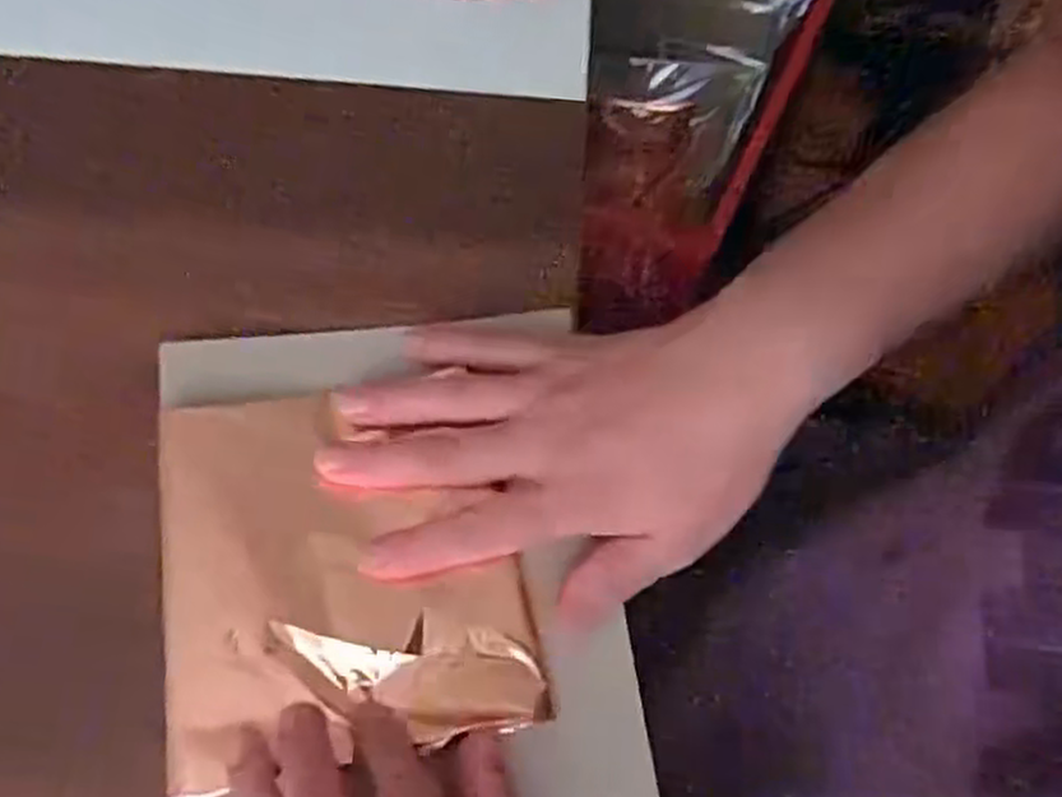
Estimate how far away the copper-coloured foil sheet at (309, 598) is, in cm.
33.6
